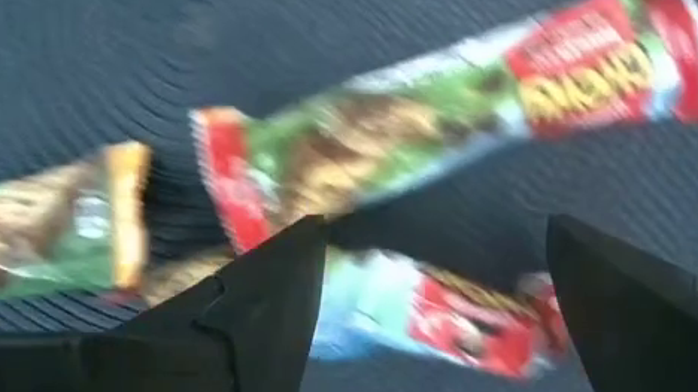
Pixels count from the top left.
Splitting the image with a vertical line between the orange-ended bar located at column 15, row 230 and the blue-and-red bar located at column 433, row 312, is the blue-and-red bar located at column 433, row 312 in the left or right part?
Options: right | left
right
If the image were rotated 180 degrees, which side of the blue-and-red bar located at column 433, row 312 would the orange-ended bar located at column 15, row 230 be on, left or right?
Options: left | right
right
Which side edge of the frame is the red-and-green bar located at column 464, row 103 farthest from: left or right?
Options: right | left
left
